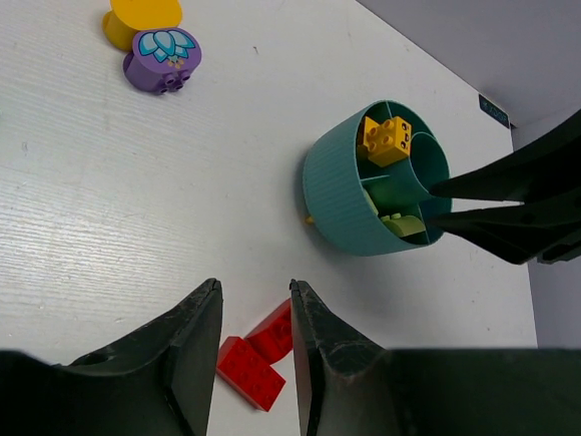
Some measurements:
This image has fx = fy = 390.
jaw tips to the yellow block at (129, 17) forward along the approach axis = 26.2 cm
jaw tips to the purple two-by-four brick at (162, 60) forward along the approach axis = 24.3 cm
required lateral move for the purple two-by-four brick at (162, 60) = Left
